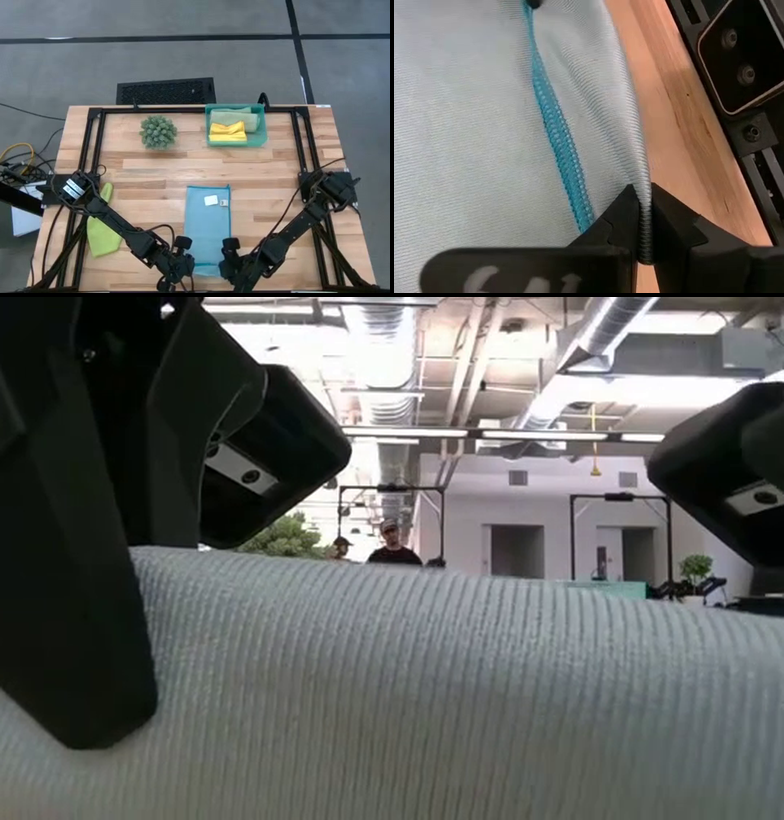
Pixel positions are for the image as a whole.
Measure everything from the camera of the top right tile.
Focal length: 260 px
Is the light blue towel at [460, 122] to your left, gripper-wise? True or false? true
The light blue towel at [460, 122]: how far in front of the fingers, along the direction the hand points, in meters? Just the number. 0.025
